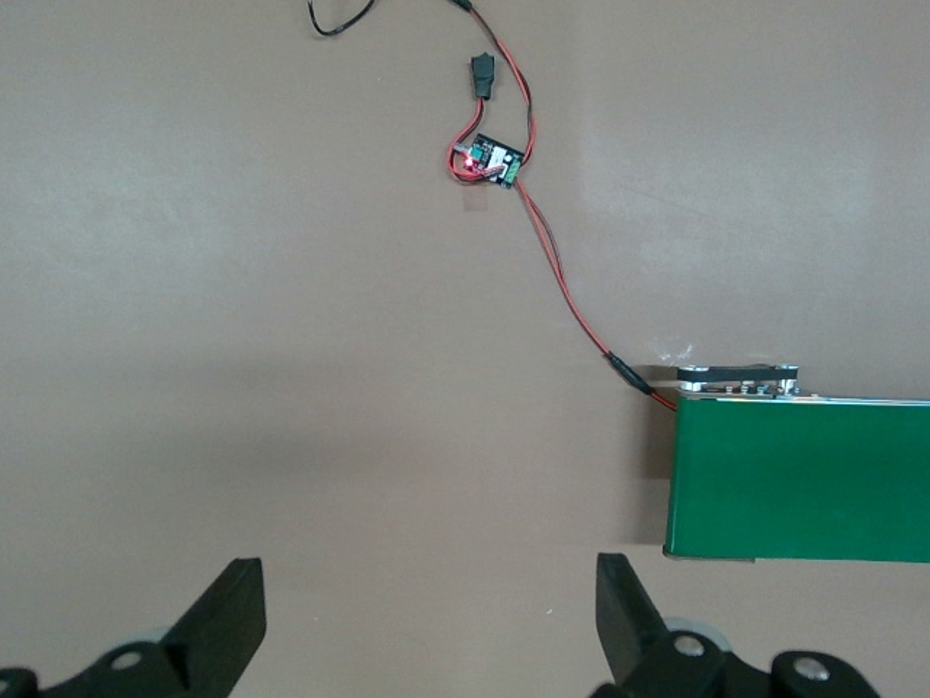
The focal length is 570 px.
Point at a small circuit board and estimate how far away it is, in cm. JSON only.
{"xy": [491, 156], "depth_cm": 52.4}
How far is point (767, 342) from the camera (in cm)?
55.9
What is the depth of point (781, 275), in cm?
55.0
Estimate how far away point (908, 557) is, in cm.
51.2
